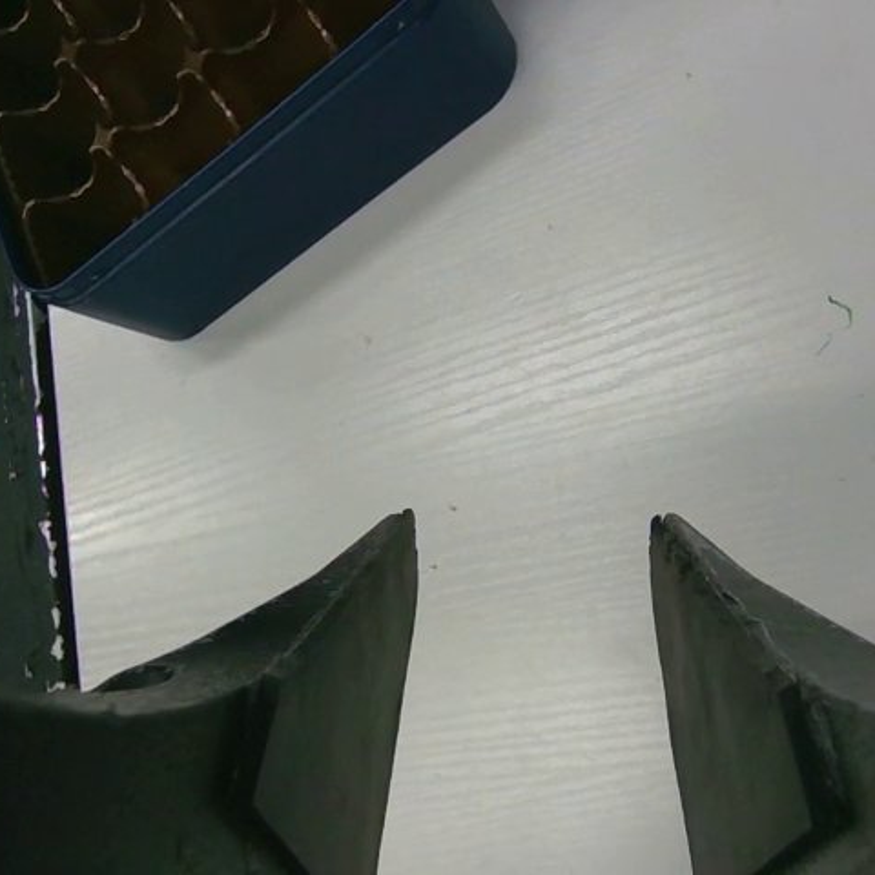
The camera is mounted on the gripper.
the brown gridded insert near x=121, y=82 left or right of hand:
Left.
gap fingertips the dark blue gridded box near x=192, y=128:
22cm.
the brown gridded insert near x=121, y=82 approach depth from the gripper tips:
20cm.
